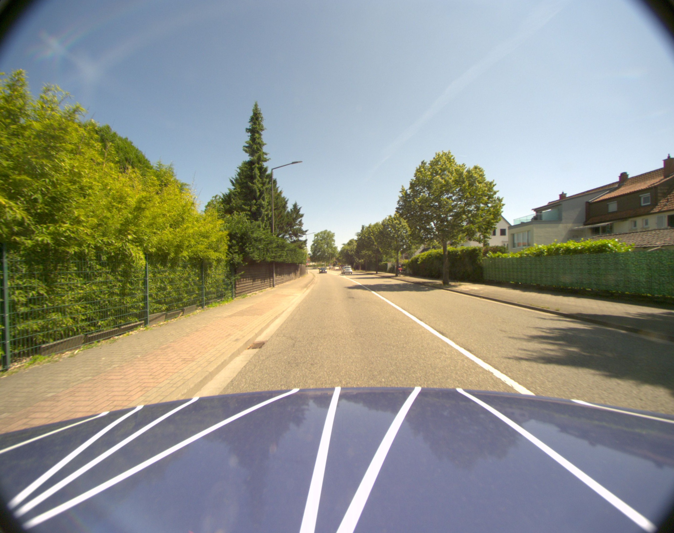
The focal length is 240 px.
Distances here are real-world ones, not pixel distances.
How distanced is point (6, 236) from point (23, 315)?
1.32m

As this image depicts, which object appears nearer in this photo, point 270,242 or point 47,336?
point 47,336

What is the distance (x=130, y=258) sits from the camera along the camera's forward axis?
17.9 ft

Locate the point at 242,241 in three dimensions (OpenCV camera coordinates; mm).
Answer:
(-4457, -1265, 10993)

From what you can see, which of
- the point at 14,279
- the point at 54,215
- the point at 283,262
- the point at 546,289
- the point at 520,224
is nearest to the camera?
the point at 14,279

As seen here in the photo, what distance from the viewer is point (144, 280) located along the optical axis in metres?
6.02

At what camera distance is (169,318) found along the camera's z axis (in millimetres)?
7753

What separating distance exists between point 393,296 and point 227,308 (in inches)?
310

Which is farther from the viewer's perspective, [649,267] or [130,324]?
[649,267]

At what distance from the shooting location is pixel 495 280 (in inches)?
595

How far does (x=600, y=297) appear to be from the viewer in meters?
9.01

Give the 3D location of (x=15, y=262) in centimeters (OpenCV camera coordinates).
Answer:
(-513, -10, 376)

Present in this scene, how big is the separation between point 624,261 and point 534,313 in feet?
14.3

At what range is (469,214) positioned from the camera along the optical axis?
13169 mm

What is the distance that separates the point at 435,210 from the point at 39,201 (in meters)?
15.1

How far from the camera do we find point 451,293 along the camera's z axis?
41.4 ft

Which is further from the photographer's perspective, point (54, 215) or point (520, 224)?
point (520, 224)

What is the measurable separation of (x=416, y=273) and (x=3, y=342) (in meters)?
28.6

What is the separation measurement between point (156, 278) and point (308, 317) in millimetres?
4474

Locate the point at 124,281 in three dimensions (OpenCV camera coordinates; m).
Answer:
(-5.00, 0.30, 5.52)

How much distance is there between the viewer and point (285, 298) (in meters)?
12.5

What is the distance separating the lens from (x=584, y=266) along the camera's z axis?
31.4 ft

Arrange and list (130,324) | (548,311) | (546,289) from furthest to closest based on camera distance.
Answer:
(546,289) → (548,311) → (130,324)
